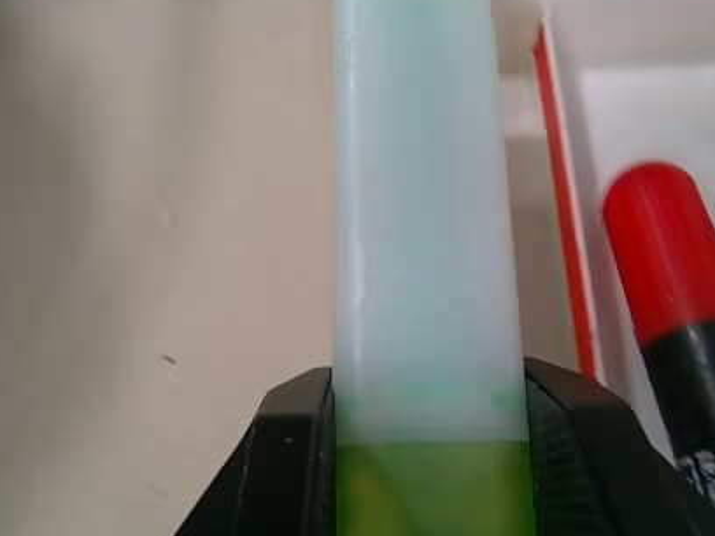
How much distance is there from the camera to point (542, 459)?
80 millimetres

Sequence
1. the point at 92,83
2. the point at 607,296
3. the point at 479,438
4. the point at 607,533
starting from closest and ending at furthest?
the point at 607,533, the point at 479,438, the point at 607,296, the point at 92,83

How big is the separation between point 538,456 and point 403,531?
0.019 meters

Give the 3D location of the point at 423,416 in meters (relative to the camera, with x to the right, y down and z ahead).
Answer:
(0.008, 0.018, 0.085)

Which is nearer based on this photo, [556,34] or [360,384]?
[360,384]

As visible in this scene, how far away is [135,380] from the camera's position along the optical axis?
0.139 metres

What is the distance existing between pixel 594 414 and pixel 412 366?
23 mm

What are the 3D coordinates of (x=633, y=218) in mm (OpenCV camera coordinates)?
(51, -9, 128)

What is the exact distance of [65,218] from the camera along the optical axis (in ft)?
0.519

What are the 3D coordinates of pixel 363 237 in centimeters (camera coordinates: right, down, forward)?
(0.1, -0.4, 9.5)

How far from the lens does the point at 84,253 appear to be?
153 millimetres

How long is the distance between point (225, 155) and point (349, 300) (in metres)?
0.080

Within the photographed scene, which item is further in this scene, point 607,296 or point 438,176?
point 607,296

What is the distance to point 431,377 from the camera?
0.086 m

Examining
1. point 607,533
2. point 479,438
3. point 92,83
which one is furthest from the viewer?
point 92,83

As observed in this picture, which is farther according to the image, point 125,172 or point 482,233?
point 125,172

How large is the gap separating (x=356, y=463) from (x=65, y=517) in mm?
74

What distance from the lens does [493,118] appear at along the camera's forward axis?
104 mm

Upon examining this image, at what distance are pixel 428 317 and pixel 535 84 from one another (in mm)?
88

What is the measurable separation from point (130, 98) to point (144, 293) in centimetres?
5.3

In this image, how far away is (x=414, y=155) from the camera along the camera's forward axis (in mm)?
100

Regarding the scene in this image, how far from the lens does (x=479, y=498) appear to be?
8.1 centimetres

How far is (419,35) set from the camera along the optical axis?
0.353 feet
